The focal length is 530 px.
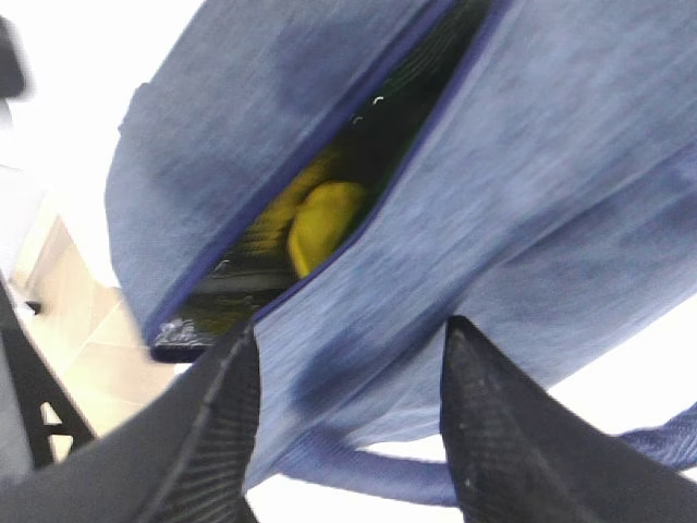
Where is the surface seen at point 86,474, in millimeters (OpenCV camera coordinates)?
(-32, 28, 65)

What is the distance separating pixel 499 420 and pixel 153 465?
0.161 feet

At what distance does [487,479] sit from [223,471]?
0.145 feet

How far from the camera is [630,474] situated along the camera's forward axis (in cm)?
6.4

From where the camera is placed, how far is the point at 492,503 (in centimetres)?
8.3

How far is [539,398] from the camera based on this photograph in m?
0.084

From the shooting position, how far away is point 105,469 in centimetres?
6.6

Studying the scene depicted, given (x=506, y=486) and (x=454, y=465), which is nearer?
(x=506, y=486)

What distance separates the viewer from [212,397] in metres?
0.086

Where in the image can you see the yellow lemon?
(321, 223)

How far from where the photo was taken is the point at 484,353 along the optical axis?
9.8cm

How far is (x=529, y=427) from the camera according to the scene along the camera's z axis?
76 mm

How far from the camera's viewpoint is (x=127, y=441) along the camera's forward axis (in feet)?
0.239

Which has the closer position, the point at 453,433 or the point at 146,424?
the point at 146,424

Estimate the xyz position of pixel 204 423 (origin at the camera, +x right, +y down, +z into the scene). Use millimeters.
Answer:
(-22, 27, 80)
